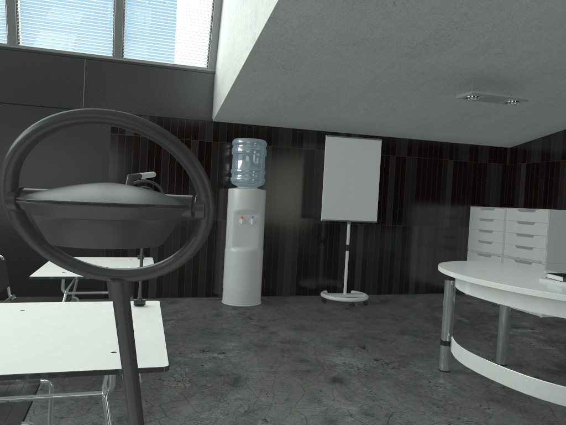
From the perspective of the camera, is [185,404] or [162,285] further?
[162,285]

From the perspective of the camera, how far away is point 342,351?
12.4 feet

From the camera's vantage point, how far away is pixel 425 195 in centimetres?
629

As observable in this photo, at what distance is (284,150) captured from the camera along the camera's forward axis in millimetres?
5732

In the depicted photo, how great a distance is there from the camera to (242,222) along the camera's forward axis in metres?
5.15

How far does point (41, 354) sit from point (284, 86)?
11.4ft

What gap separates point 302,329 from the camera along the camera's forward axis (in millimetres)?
4370

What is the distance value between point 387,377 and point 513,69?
274 centimetres

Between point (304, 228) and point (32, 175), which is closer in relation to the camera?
point (32, 175)

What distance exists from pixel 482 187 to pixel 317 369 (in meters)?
4.24

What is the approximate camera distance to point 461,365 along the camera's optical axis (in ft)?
11.7

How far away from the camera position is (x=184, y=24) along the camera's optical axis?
17.2 ft

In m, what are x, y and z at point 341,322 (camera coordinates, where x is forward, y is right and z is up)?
(4.67, 0.56, -1.05)

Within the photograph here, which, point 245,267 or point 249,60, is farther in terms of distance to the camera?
point 245,267

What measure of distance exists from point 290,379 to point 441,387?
0.96 metres

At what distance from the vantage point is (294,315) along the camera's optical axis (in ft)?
16.0

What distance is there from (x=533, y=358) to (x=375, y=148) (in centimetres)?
274

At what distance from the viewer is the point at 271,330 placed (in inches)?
170

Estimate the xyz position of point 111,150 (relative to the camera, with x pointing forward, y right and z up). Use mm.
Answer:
(5179, -1814, 657)

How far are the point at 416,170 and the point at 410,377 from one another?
11.4 ft

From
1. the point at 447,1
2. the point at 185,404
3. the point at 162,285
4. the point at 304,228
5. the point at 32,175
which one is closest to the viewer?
the point at 185,404

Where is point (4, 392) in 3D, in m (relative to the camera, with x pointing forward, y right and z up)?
(1.78, -1.01, -0.65)

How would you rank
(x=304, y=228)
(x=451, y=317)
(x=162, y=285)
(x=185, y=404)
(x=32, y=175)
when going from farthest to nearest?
(x=304, y=228)
(x=162, y=285)
(x=32, y=175)
(x=451, y=317)
(x=185, y=404)
